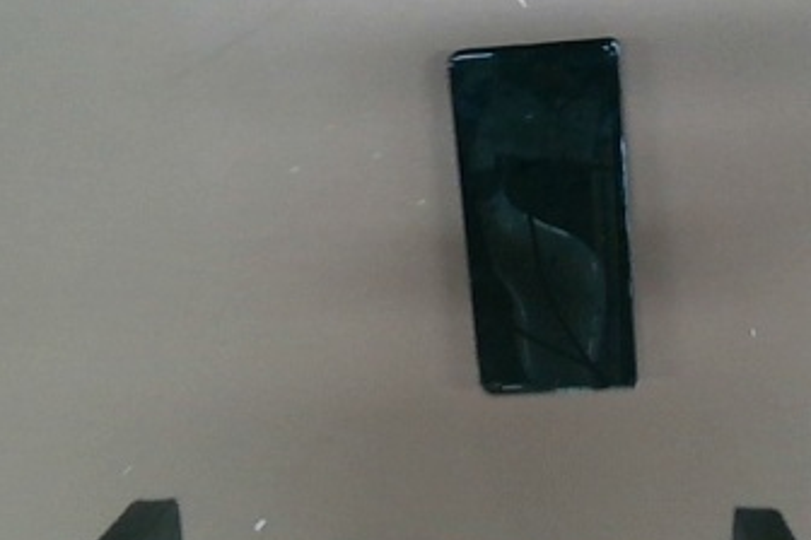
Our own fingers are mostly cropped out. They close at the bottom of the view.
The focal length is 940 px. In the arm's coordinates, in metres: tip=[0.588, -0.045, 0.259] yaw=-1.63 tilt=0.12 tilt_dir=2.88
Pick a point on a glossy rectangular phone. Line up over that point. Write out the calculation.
Glossy rectangular phone: at (544, 218)
Going straight down, the gripper lands at: (510, 193)
Gap right in the image ~ 0.015 m
Gap up in the image ~ -0.011 m
Image right, in the arm's axes = (cos(yaw), sin(yaw)) = (cos(-1.63), sin(-1.63)) = (-0.059, -0.998)
Image up, in the arm's axes = (-sin(yaw), cos(yaw)) = (0.998, -0.059)
Move = gap right * image right + gap up * image up = 0.015 * (-0.059, -0.998) + (-0.011) * (0.998, -0.059) = (-0.012, -0.014) m
New position = tip + move = (0.588, -0.045) + (-0.012, -0.014) = (0.576, -0.059) m
Length of the move = sqrt((-0.012)**2 + (-0.014)**2) = 0.018 m
Lined up already (within 0.02 m)? 0.018 < 0.02, so yes
